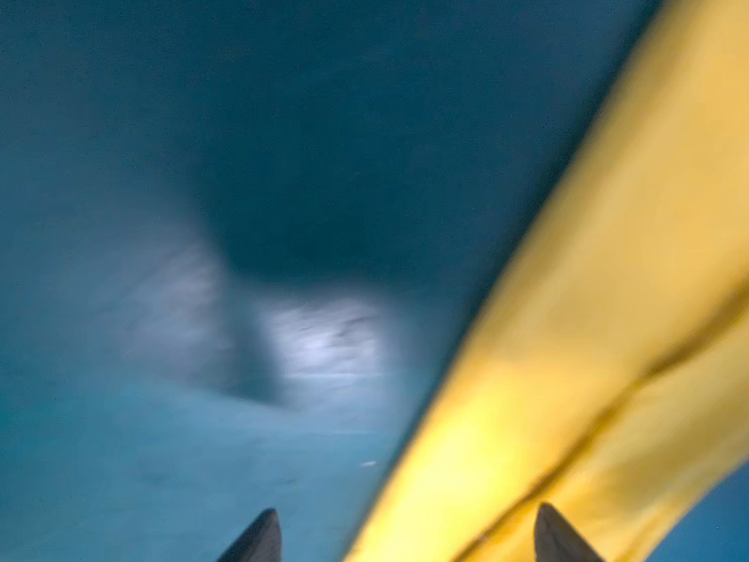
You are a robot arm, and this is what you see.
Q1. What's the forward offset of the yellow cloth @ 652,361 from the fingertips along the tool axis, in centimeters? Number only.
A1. 5.8

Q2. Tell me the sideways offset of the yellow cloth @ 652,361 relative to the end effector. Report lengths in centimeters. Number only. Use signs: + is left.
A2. -10.7

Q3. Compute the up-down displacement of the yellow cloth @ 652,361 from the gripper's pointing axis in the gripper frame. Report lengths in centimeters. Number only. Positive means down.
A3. -0.1

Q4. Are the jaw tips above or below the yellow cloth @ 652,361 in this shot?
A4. below

